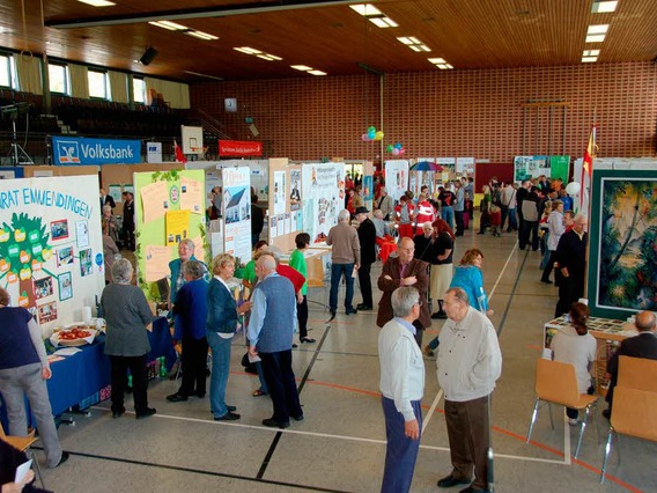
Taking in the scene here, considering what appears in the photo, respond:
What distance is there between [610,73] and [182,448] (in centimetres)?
2036

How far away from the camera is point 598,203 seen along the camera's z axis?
6.50 metres

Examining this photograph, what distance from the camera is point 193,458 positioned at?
4.88m

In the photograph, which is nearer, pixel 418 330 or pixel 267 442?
pixel 267 442

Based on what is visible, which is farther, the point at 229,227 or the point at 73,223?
the point at 229,227

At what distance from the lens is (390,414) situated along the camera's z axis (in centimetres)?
373

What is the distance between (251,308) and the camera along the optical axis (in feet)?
17.8

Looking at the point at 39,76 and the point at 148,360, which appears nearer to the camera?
the point at 148,360

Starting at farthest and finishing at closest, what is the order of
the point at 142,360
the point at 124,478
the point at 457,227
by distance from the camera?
the point at 457,227, the point at 142,360, the point at 124,478

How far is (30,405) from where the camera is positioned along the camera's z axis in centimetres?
457

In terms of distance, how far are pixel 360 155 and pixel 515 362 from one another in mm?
18653

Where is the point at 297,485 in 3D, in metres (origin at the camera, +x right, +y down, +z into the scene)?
(-0.22, 1.68, 4.47)

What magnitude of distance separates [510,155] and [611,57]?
4.57 m

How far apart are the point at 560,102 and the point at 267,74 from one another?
10573 millimetres

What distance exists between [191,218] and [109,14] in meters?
7.18

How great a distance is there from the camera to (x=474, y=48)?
17.4m

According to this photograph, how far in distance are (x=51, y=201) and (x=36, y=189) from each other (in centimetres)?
21

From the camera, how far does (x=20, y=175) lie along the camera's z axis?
34.5 ft

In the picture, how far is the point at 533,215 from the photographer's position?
579 inches

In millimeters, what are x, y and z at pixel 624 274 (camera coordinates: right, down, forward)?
(2971, 285, 6440)

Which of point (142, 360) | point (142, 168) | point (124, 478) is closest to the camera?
point (124, 478)

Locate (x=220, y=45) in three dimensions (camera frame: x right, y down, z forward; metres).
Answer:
(-2.89, -5.35, 16.91)

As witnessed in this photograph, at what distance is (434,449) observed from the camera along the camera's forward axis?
4995mm
